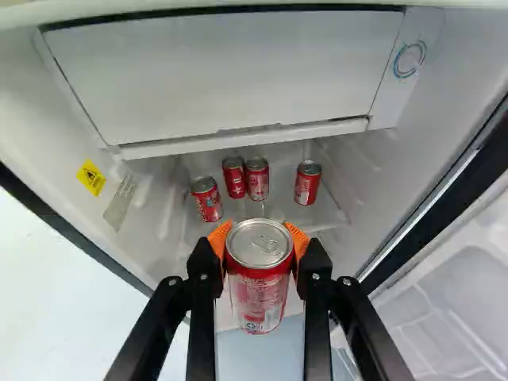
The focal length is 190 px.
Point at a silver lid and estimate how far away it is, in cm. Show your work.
Pixel: (259, 242)
Endpoints: (226, 243), (292, 243)
Apparent size = 292 − 226 = 66 px
Physical size ≈ 5.5 cm
Distance from the camera = focal length × physical size / apparent size = 190 × 5.5 / 66 = 15.8 cm
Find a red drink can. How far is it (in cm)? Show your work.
Pixel: (233, 172)
Endpoints: (232, 157), (236, 197)
Apparent size = √((236 − 232)² + (197 − 157)²) = 40 px
Physical size ≈ 10.4 cm
Distance from the camera = focal length × physical size / apparent size = 190 × 10.4 / 40 = 49.4 cm
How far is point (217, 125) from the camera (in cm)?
22.7
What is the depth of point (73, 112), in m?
0.180
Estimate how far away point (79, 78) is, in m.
0.165
